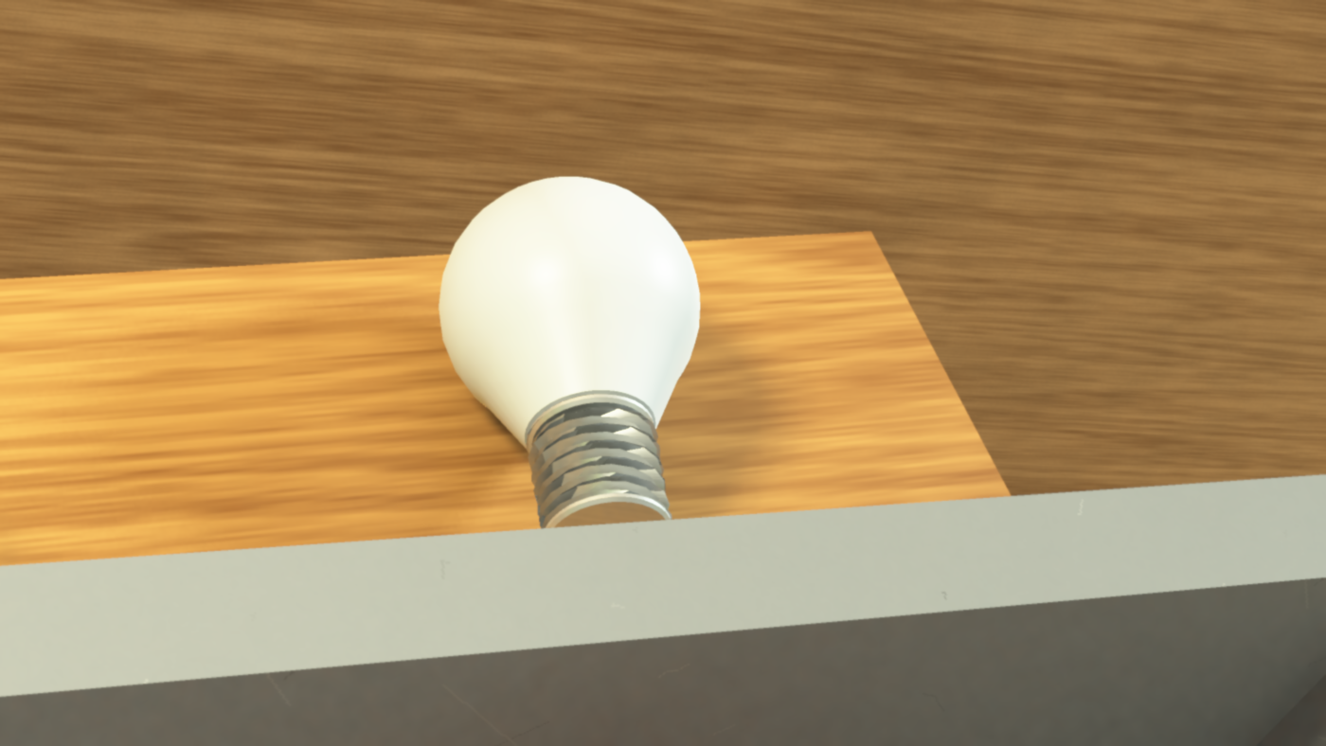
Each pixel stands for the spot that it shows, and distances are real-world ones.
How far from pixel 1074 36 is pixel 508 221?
0.488 meters

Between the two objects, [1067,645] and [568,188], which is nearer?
[1067,645]

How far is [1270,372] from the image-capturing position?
107.8 cm

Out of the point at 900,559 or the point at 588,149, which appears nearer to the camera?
the point at 900,559

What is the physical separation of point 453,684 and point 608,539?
0.95 inches

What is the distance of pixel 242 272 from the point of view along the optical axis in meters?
0.462

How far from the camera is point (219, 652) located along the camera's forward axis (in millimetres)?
325

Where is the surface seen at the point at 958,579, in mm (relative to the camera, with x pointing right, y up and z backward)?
(32, -22, -372)

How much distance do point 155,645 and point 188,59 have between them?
518 millimetres

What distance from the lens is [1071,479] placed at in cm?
109.9

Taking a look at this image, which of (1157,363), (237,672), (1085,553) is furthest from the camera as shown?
(1157,363)

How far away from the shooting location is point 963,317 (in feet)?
3.304

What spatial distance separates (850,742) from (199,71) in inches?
18.79

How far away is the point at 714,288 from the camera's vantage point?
0.498m

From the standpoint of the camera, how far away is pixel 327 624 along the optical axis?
333mm

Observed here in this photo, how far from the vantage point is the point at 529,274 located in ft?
1.450

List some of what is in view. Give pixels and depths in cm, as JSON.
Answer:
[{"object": "bulb", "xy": [575, 340], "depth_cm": 44.0}]

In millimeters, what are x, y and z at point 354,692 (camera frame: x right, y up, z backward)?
(-30, -31, -336)
